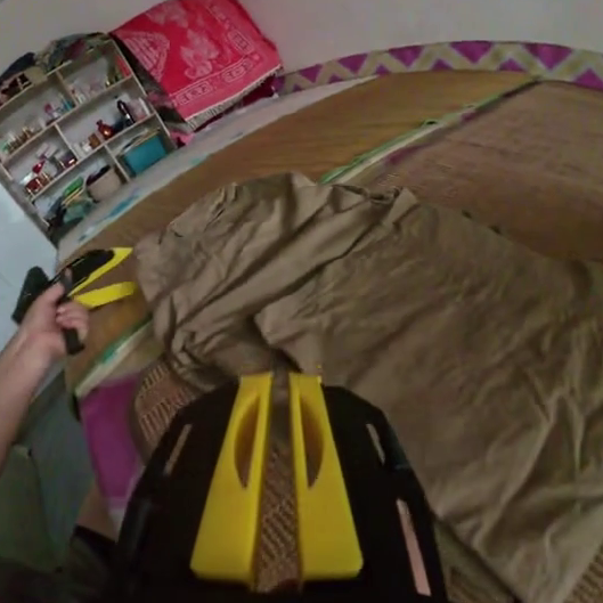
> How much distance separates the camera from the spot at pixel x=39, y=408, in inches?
Roughly 82.4 inches.
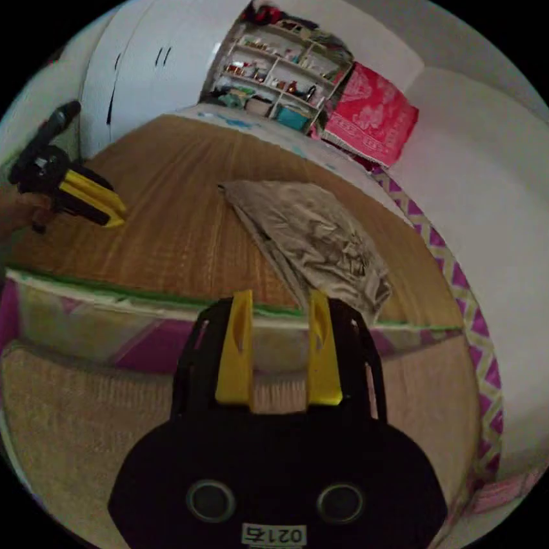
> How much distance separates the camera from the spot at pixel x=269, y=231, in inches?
Roughly 17.2 inches.
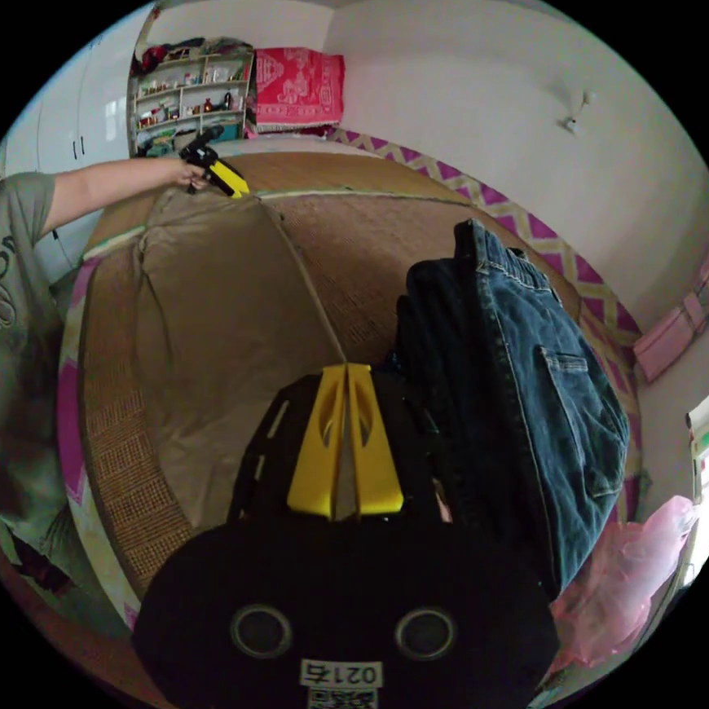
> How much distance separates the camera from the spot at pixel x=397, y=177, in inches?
Roughly 48.4 inches.
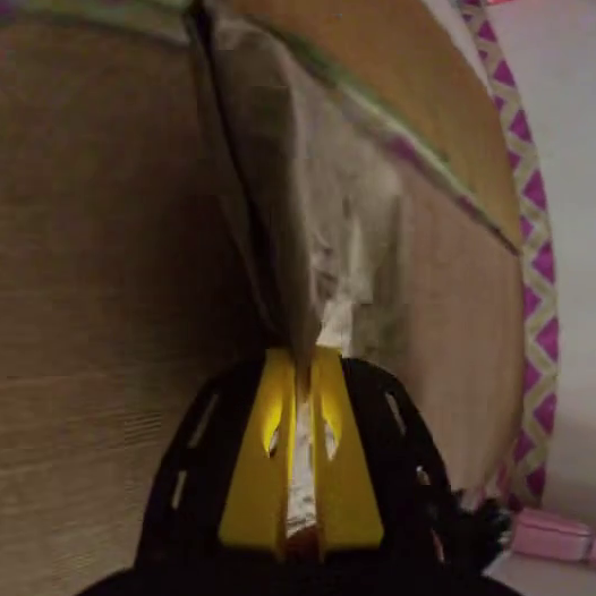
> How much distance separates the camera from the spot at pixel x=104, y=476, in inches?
Roughly 9.0 inches.
